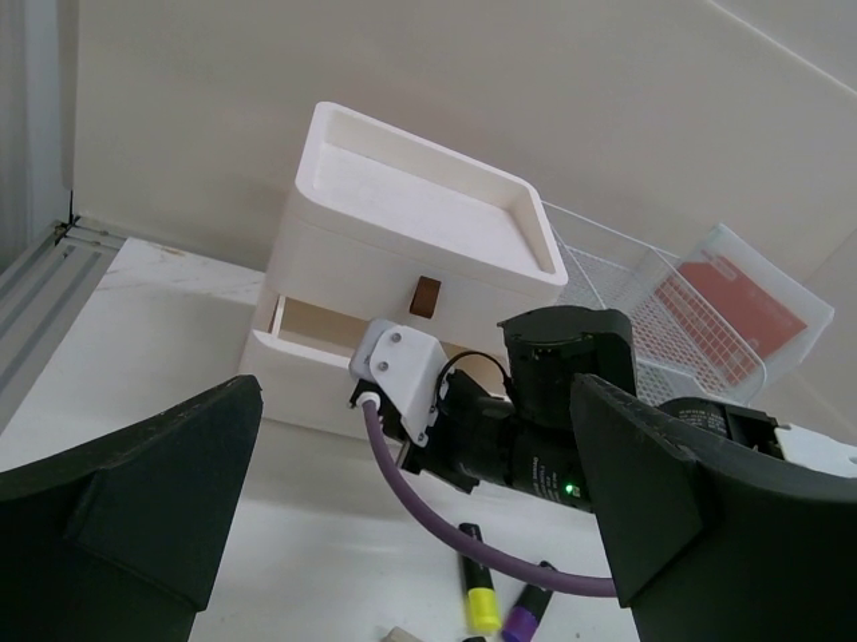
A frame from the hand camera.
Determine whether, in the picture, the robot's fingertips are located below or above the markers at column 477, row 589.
Above.
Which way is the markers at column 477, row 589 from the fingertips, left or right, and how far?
4.8 centimeters right.
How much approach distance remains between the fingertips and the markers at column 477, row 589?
3.4 centimeters.
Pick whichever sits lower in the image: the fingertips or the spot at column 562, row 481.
The spot at column 562, row 481.
